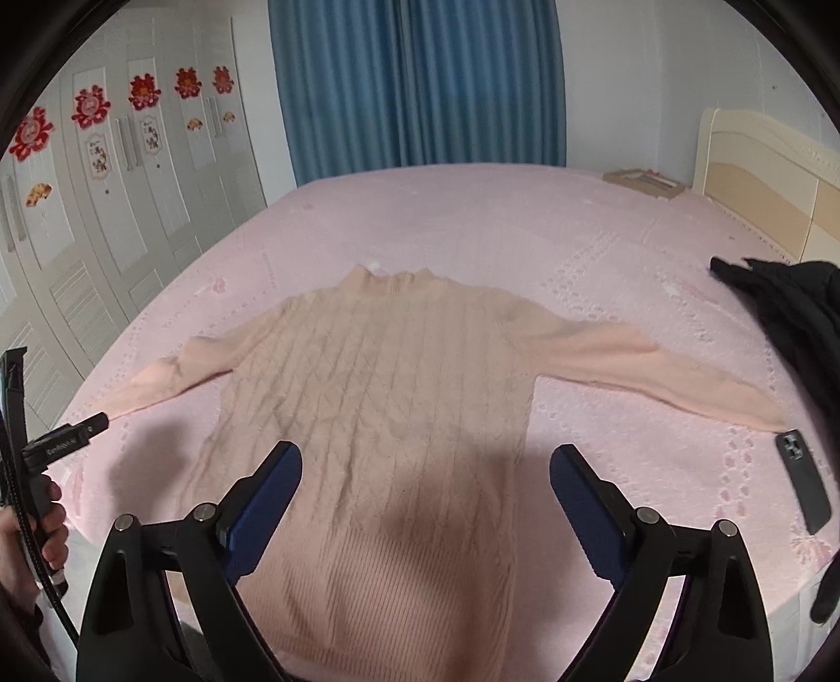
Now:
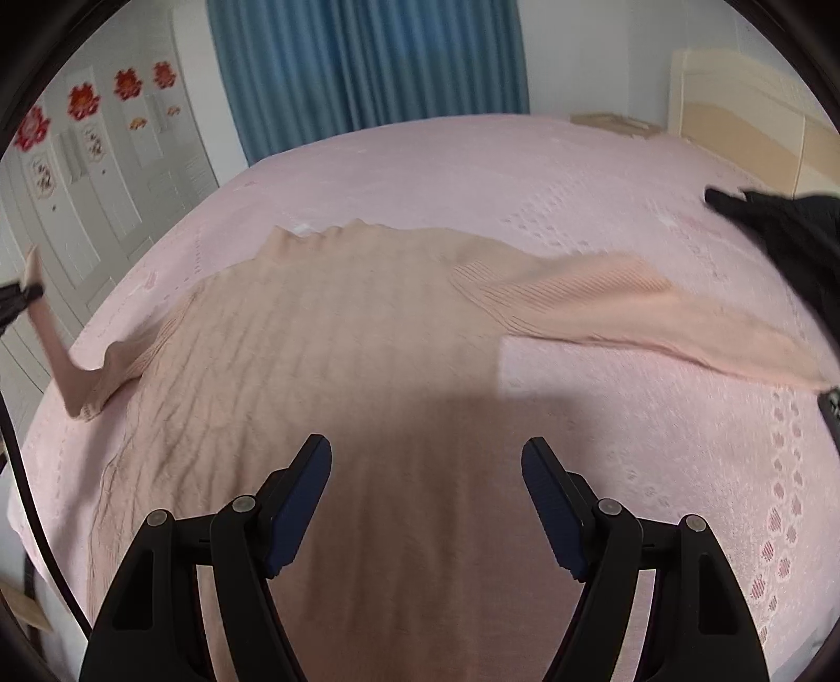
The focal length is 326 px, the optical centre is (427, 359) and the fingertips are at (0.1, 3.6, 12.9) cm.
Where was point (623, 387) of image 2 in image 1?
[614, 415]
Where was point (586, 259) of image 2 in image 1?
[598, 324]
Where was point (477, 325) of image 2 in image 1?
[520, 366]
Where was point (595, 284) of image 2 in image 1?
[602, 344]
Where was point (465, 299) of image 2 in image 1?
[512, 347]
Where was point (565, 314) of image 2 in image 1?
[579, 363]
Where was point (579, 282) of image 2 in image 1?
[591, 341]
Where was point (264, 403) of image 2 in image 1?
[369, 405]
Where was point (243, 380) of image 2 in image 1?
[347, 385]
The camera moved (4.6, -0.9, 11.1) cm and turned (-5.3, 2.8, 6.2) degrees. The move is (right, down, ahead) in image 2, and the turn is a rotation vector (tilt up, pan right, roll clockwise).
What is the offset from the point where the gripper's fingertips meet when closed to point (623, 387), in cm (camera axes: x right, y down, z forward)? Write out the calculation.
Same point in image 1: (614, 415)
Lens distortion: too large to triangulate
Depth: about 19.2 cm
Right of the camera: about 13.3 cm
Down from the camera: about 1.9 cm
Offset = (right, down, depth) - fingertips = (13.3, 1.9, 19.2) - (0.1, 3.6, 12.9) = (13.2, -1.7, 6.3) cm
Between the fingers? no
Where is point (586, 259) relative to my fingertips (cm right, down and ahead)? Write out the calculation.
Same point in image 1: (598, 324)
Lens distortion: too large to triangulate
Depth: about 25.0 cm
Right of the camera: about 13.8 cm
Down from the camera: about -8.7 cm
Offset = (right, down, depth) - fingertips = (13.8, -8.7, 25.0) - (0.1, 3.6, 12.9) = (13.7, -12.3, 12.1) cm
Between the fingers? no
